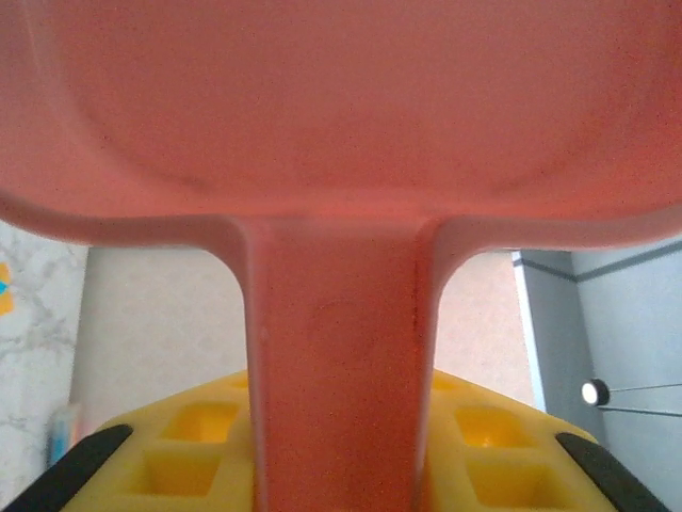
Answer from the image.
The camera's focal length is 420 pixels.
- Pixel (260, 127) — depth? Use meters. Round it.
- Somewhere near 0.08 m.
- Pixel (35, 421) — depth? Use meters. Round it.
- Somewhere near 0.62 m.
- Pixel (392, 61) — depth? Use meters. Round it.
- Somewhere near 0.08 m.
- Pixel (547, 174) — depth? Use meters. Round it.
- Somewhere near 0.08 m.
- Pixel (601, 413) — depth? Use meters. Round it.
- Somewhere near 2.32 m.
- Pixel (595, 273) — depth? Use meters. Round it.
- Somewhere near 2.46 m.
